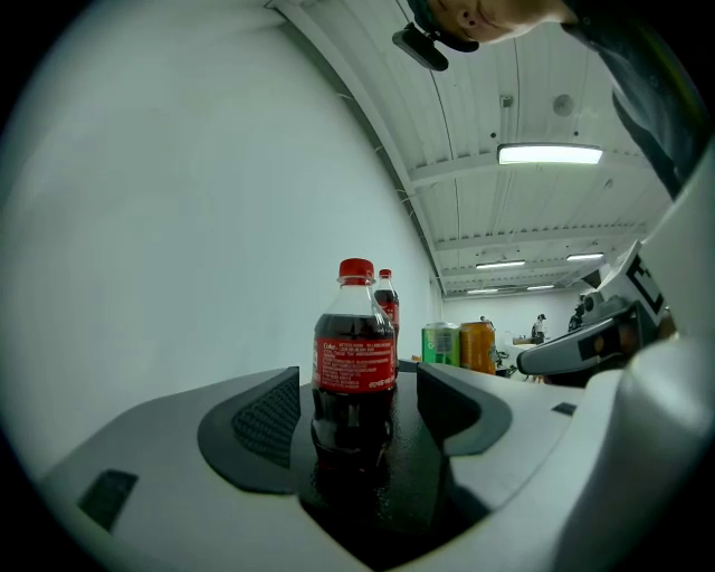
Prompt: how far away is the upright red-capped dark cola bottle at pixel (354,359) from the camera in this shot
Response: Approx. 9.3 cm

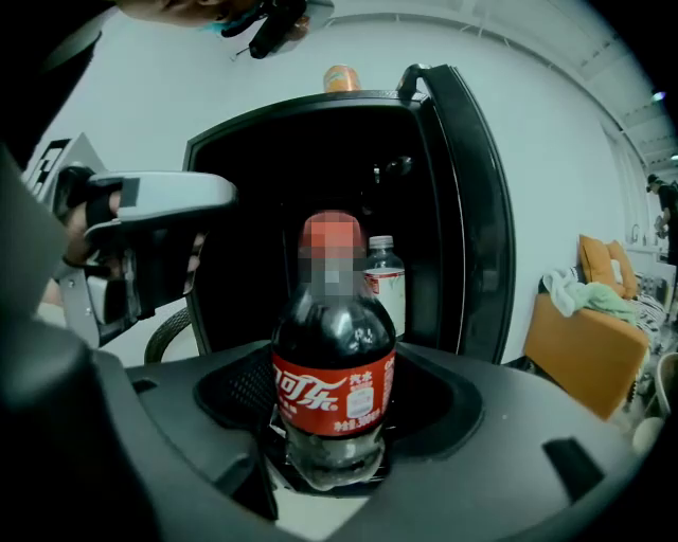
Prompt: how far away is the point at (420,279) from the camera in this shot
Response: Approx. 20.6 cm

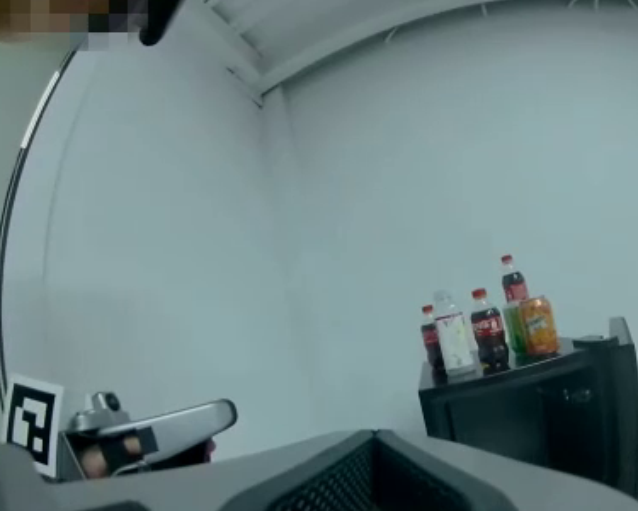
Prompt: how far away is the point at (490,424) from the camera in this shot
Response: Approx. 55.3 cm

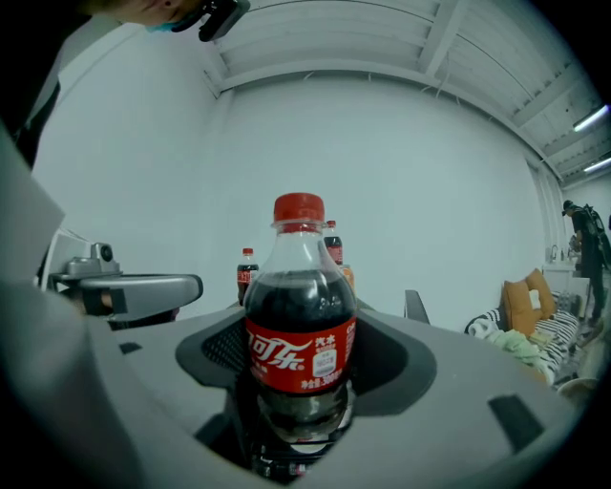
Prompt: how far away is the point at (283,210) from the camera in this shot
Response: Approx. 7.1 cm

